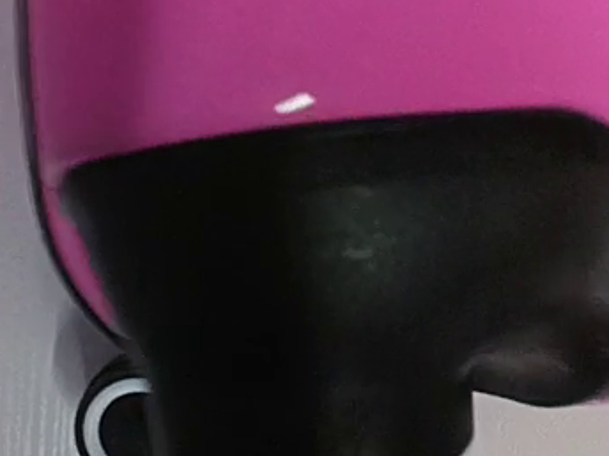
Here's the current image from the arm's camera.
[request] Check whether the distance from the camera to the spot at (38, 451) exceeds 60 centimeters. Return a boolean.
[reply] False
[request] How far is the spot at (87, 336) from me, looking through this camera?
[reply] 26.6 centimeters.
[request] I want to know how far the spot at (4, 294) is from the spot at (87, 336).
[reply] 4.4 centimeters.
